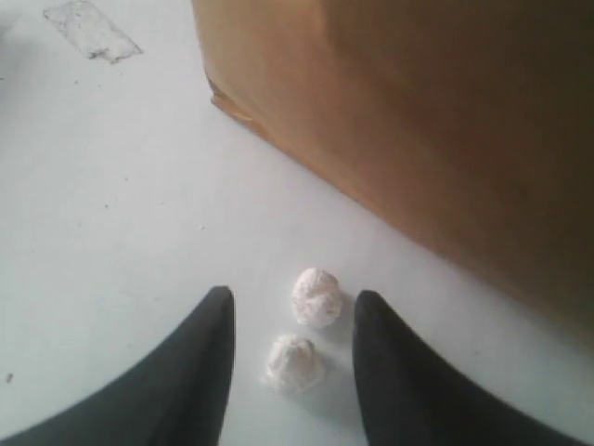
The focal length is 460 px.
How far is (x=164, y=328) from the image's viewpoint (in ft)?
0.563

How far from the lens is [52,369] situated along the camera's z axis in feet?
0.553

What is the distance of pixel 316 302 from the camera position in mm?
172

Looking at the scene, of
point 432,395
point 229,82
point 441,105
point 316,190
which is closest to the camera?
point 432,395

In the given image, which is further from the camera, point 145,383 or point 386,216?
point 386,216

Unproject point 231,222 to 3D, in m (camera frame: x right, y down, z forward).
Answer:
(-0.026, 0.007, 0.184)

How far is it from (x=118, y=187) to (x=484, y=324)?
15.3cm

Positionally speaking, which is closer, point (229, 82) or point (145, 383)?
point (145, 383)

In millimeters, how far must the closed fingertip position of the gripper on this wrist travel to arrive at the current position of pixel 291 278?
56

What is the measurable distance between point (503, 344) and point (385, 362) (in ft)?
0.315

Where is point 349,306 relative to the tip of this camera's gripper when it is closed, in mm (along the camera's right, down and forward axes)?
(21, 6, 51)

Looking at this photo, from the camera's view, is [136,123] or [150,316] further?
[136,123]

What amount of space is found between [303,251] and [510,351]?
0.082 meters

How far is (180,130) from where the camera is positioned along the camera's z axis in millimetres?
198

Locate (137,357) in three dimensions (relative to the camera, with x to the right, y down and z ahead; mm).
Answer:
(-58, 56, 169)

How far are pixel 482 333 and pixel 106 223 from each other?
150 millimetres

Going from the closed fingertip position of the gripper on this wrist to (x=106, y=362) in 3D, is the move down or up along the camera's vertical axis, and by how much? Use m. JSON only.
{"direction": "down", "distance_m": 0.026}

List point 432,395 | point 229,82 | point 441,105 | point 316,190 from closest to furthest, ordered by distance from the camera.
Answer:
point 432,395 → point 441,105 → point 229,82 → point 316,190

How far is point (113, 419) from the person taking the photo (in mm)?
62

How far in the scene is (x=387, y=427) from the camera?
0.087m

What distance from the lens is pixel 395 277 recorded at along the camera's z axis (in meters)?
0.174

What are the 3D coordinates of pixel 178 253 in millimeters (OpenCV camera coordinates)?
(-46, 19, 181)

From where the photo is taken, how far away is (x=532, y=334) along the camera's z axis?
165 millimetres

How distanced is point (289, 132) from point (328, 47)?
0.208 ft

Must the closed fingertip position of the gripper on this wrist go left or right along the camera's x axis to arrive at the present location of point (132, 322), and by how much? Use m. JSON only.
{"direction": "left", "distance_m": 0.061}

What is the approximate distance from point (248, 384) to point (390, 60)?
0.403 feet

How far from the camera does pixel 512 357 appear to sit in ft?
0.533
